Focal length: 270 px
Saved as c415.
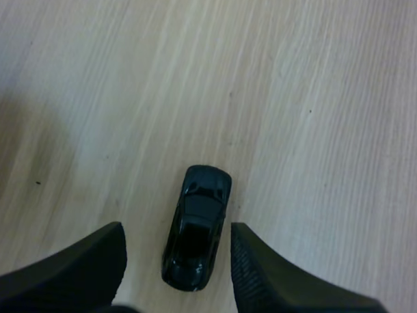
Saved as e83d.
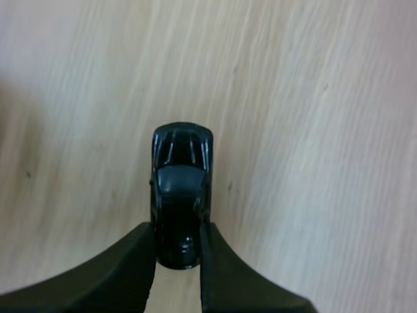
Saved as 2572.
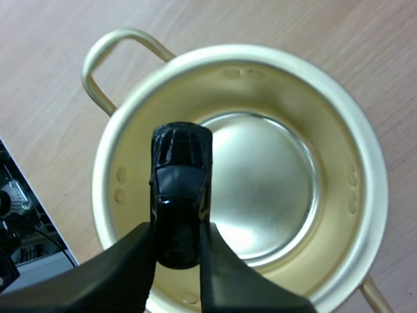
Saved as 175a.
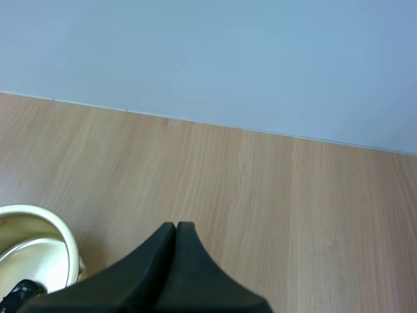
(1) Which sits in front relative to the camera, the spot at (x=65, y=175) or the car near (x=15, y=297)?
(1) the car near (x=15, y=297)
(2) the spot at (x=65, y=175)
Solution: 1
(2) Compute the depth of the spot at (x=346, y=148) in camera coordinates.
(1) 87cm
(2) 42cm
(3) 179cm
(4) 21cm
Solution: 2
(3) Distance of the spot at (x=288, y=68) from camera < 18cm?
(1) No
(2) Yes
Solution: 1
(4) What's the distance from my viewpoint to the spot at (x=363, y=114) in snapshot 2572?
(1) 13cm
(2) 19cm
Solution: 1
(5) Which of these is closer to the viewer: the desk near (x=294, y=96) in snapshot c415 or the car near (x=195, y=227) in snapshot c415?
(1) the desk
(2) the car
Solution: 2
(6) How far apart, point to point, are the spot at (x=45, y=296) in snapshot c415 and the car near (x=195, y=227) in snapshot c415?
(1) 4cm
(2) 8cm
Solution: 2
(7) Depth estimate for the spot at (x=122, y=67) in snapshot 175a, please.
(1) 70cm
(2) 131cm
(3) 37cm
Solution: 3
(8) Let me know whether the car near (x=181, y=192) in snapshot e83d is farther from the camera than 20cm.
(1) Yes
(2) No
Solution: 2
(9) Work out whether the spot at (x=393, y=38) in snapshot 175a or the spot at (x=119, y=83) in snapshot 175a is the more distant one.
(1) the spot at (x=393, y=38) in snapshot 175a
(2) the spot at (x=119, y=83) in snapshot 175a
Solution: 2
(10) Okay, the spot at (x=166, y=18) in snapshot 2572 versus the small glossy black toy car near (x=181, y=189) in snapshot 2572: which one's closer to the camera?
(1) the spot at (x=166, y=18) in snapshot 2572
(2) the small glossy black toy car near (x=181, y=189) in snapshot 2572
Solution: 2
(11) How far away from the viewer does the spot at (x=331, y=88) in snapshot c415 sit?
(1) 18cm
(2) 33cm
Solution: 1
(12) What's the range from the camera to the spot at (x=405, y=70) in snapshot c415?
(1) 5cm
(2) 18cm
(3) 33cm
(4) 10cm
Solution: 2
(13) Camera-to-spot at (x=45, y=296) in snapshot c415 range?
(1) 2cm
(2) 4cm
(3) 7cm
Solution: 3
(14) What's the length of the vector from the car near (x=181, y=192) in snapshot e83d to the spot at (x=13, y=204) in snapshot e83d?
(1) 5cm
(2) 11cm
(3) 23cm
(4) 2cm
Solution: 2
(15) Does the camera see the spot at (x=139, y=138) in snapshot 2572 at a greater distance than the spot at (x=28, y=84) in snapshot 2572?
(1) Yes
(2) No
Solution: 2
